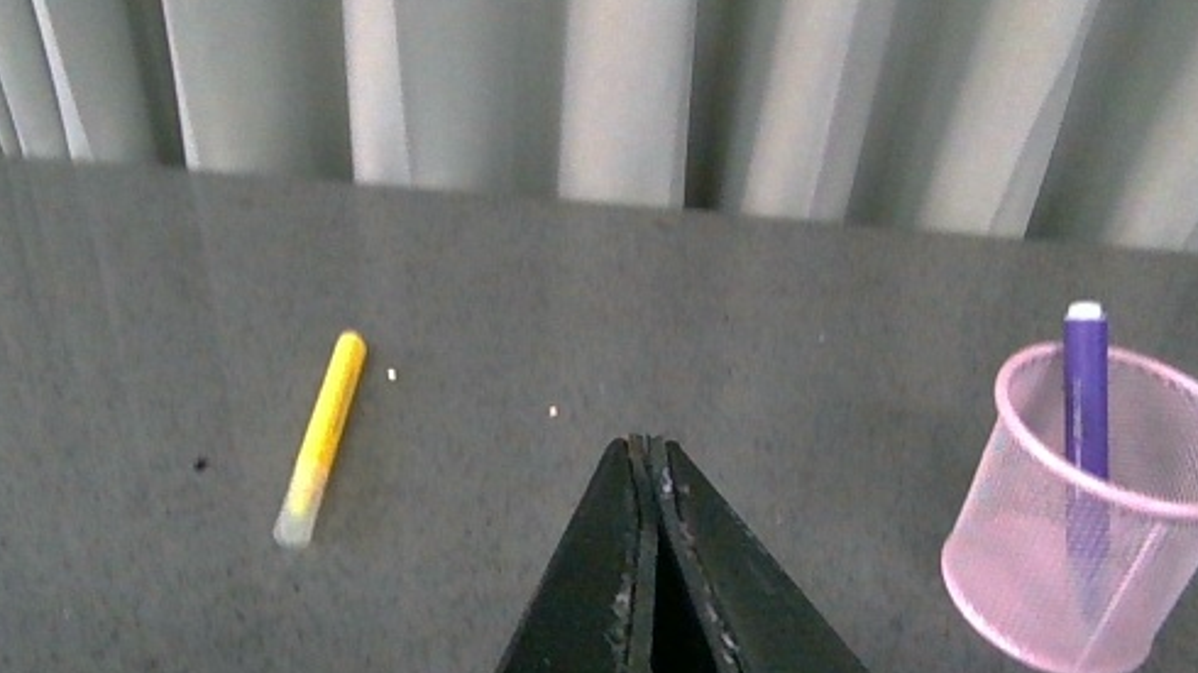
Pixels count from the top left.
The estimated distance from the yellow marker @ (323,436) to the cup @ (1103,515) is 0.311 meters.
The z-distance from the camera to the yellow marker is 0.444 meters.
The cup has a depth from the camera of 0.321 meters.
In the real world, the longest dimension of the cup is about 0.126 meters.
